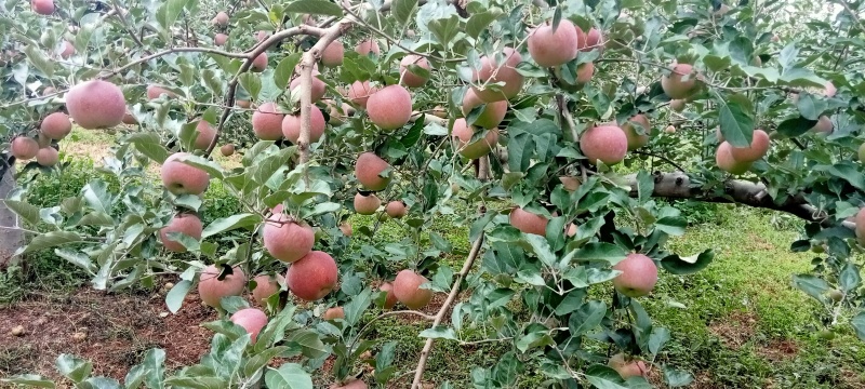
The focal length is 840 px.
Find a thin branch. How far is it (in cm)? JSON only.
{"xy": [174, 51], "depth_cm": 115.2}
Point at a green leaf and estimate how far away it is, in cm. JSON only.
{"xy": [50, 241], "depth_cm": 103.1}
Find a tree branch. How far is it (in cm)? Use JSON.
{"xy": [732, 196], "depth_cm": 143.1}
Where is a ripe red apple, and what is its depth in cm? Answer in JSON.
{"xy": [96, 104], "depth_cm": 115.1}
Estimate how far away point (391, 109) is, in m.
1.11
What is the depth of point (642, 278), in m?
0.96
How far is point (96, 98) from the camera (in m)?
1.15
